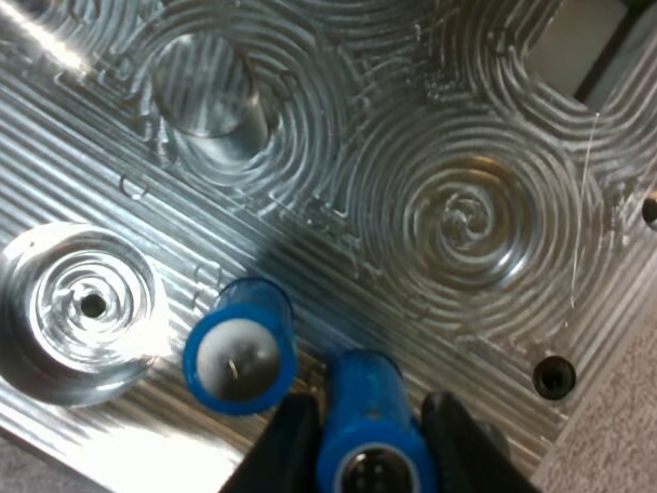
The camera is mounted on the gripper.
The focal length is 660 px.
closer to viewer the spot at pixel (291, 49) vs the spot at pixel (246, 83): The spot at pixel (246, 83).
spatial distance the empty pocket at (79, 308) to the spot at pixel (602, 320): 12.2 centimeters.
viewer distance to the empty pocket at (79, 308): 14.8 centimeters.
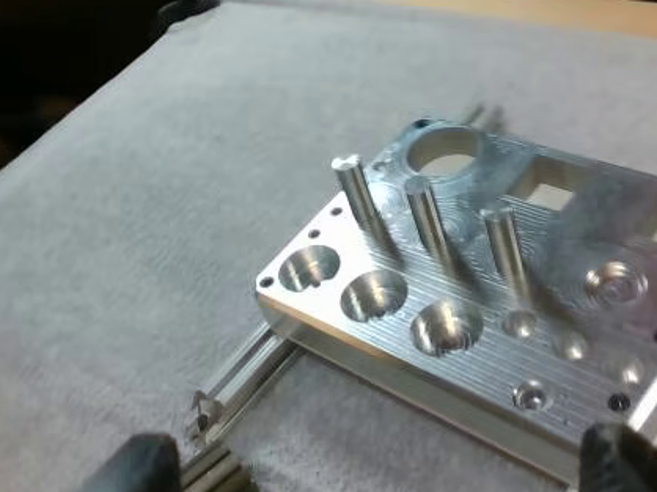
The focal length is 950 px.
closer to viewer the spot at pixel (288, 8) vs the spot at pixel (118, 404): The spot at pixel (118, 404).
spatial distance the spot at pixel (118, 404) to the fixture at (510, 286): 26.3 centimeters.
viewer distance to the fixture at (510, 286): 52.7 centimeters.
